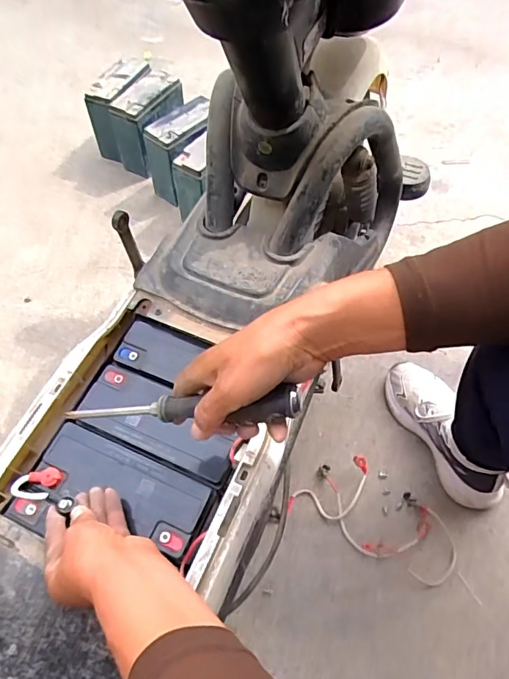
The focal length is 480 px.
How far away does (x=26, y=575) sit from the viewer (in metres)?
0.417

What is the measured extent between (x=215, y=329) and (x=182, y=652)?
331 millimetres

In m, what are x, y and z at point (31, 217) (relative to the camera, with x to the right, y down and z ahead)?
(-0.496, -0.271, 1.063)

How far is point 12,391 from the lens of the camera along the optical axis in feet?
2.776

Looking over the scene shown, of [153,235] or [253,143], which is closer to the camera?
[253,143]

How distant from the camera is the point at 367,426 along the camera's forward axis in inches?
32.61

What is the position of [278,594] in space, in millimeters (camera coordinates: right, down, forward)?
(34, 367, 689)

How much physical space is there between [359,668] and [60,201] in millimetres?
1059

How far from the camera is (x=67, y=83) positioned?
130.5 cm

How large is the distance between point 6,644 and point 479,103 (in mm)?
1615

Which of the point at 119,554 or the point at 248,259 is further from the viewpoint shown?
the point at 248,259

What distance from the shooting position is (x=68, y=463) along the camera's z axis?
0.489m

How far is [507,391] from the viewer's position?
1.230 feet

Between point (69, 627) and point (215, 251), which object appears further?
point (215, 251)

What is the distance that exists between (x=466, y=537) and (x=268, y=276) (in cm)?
52.8

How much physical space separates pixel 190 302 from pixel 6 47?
1314 mm

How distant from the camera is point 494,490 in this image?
0.730 meters

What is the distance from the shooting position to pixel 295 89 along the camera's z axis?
17.76 inches

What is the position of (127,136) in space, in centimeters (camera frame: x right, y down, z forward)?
(-28.3, -45.1, 106.4)

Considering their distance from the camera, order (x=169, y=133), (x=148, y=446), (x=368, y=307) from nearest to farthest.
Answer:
1. (x=368, y=307)
2. (x=148, y=446)
3. (x=169, y=133)

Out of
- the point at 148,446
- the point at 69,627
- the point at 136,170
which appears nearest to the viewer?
the point at 69,627

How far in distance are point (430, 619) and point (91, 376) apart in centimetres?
57.4

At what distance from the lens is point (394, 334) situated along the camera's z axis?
32.9cm
